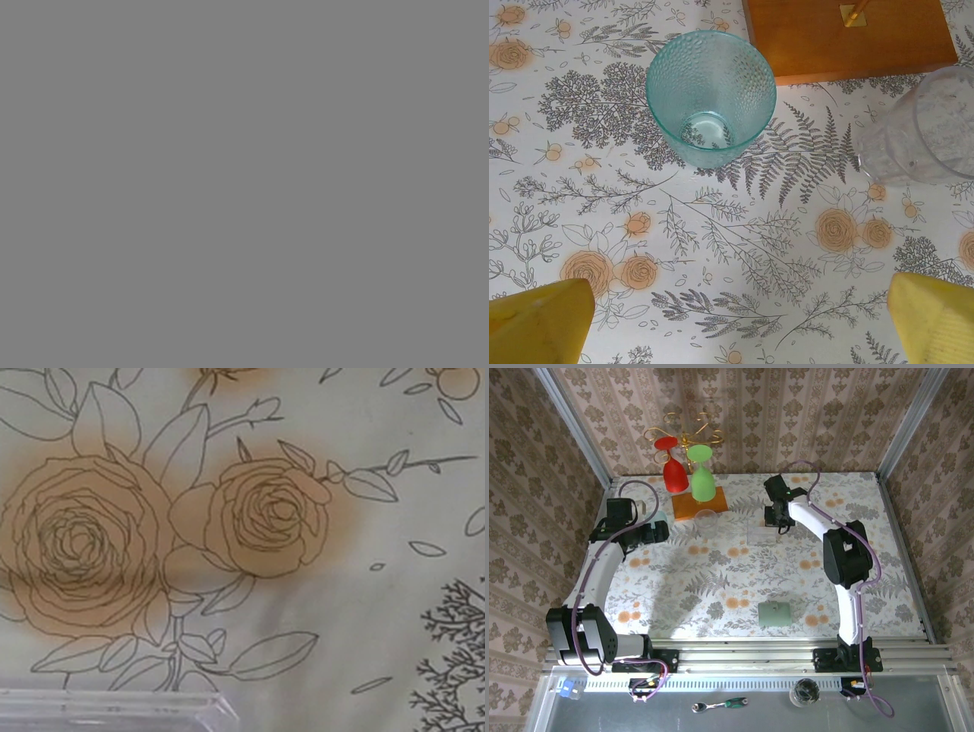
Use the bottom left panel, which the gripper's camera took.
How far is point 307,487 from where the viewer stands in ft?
0.477

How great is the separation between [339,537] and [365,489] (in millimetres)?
12

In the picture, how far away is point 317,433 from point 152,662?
62mm

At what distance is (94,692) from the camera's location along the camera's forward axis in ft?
0.487

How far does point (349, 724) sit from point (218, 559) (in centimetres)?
4.7

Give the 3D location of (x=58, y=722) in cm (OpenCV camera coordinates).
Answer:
(-4.2, 3.9, 14.9)

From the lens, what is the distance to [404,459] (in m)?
0.145

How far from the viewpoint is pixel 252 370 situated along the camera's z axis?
144 mm

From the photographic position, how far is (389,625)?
14.7 centimetres

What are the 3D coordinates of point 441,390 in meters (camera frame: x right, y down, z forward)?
(0.042, -0.034, 0.144)

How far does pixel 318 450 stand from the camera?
14.5cm

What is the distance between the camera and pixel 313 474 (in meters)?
0.145

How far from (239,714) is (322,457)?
0.060m

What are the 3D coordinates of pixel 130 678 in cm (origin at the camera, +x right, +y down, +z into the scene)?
(-2.5, 2.9, 14.8)

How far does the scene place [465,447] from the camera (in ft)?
0.475

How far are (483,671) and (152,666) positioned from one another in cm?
7.3

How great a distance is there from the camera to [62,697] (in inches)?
5.84
